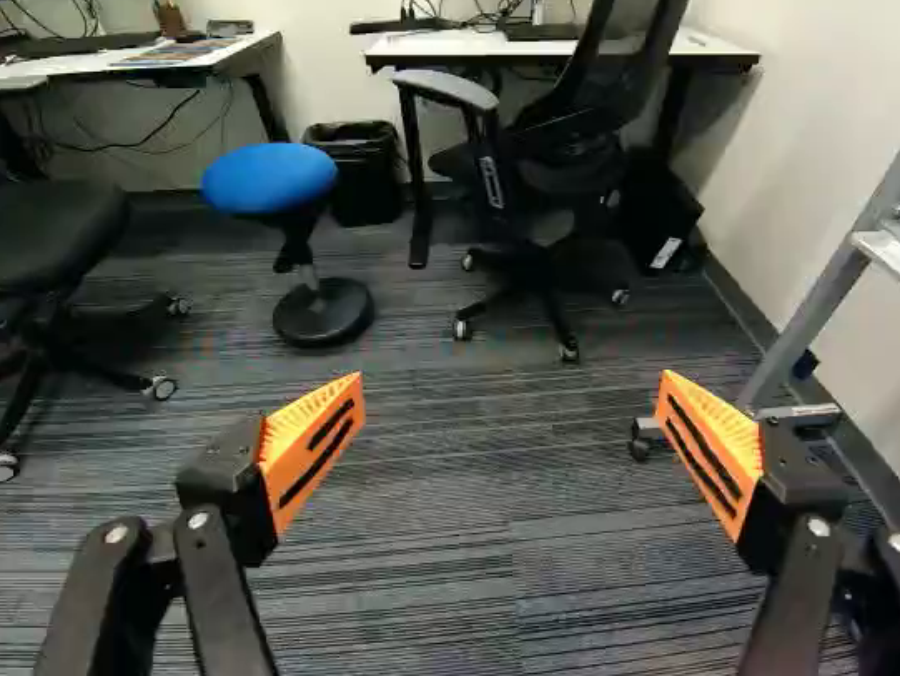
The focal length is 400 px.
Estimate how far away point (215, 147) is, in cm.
182.7
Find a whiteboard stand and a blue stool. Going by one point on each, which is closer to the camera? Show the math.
Whiteboard stand: pixel (887, 222), depth ≈ 61.6 cm
Blue stool: pixel (276, 185), depth ≈ 94.1 cm
Compare the depths: 61.6 < 94.1
Closer: whiteboard stand
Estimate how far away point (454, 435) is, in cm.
107.6
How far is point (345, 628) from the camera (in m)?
0.760
